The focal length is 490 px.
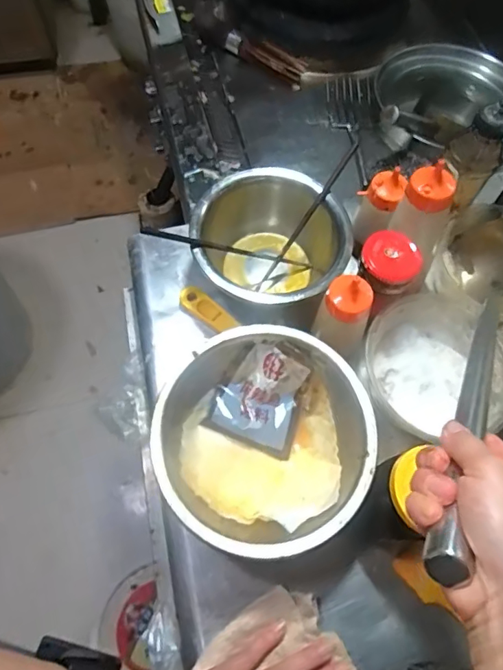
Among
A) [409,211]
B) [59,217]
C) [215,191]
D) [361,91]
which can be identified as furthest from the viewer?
[59,217]

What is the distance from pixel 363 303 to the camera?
1.656 feet

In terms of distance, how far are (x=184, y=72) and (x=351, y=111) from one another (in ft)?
1.125

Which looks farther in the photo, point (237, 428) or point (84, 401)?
point (84, 401)

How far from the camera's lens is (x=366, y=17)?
90.6 centimetres

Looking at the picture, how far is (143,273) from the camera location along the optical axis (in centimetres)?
66.2

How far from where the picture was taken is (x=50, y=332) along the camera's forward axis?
1.582 metres

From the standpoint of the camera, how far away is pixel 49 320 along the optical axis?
1593mm

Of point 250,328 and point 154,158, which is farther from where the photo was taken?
point 154,158

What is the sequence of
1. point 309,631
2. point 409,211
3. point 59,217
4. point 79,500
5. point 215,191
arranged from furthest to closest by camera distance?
point 59,217 → point 79,500 → point 215,191 → point 409,211 → point 309,631

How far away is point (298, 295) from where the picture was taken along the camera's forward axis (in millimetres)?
556

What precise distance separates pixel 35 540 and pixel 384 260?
3.908ft

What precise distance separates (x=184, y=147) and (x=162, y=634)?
2.255 feet

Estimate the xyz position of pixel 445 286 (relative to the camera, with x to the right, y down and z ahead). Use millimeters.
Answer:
(249, -67, 615)

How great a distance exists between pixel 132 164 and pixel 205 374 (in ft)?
4.913

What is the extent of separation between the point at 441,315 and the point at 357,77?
62.8 cm

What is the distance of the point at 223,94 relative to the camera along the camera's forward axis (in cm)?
91.5

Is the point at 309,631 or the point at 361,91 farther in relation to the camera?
the point at 361,91

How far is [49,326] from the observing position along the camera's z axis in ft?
5.206

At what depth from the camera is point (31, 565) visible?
4.251ft

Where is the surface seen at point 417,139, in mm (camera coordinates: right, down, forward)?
(300, -358, 828)

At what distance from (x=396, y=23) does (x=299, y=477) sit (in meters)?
0.936

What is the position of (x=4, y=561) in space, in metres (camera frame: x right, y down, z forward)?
(-0.584, 0.519, 1.295)
